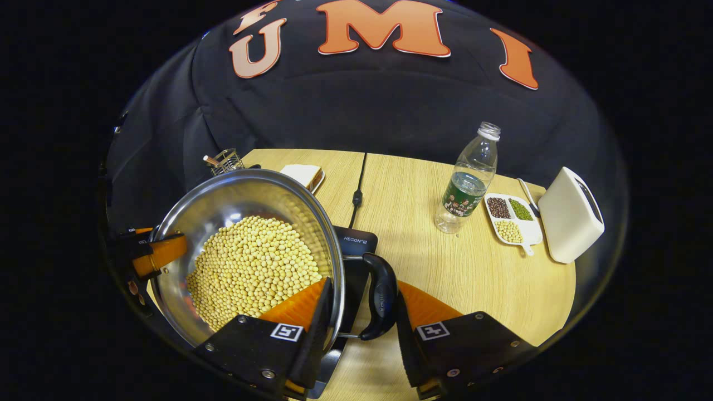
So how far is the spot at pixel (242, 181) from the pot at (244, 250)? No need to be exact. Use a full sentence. The straight-line distance between the spot at pixel (242, 181) and the pot at (244, 250) is 98 millimeters.
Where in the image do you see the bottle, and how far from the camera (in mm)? (468, 181), 205 millimeters
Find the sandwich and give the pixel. I don't see a sandwich.
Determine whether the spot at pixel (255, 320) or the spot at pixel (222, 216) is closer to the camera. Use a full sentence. Of the two, the spot at pixel (255, 320) and the spot at pixel (222, 216), the one nearest the camera is the spot at pixel (255, 320).
